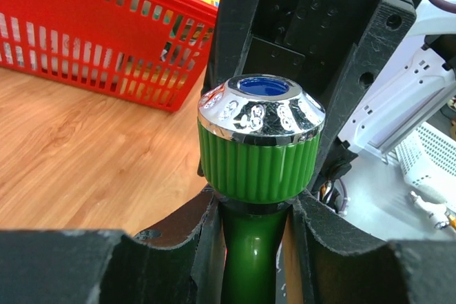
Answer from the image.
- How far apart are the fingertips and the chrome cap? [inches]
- 2.9 inches.
